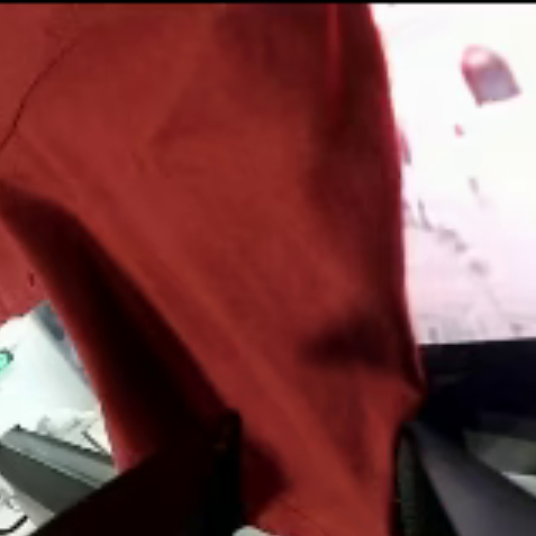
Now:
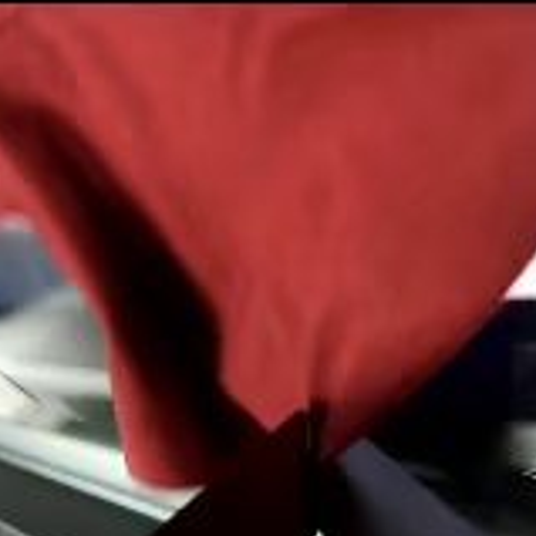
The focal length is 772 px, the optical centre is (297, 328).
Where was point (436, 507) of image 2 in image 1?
on the gripper
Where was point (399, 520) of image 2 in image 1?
on the gripper
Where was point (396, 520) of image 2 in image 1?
on the gripper
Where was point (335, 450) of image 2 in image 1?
on the gripper
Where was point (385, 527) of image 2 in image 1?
on the gripper
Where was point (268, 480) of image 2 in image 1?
on the gripper
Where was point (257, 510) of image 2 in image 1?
on the gripper
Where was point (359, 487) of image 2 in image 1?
on the gripper
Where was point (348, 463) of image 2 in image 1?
on the gripper
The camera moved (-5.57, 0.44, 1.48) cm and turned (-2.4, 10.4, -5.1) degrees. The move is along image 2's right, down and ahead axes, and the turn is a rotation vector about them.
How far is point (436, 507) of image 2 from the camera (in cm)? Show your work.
Match in image 1: it moves with the camera, so can't triangulate
Depth: about 11.3 cm
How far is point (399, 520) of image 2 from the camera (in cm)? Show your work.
Match in image 1: it moves with the camera, so can't triangulate
Depth: about 10.8 cm
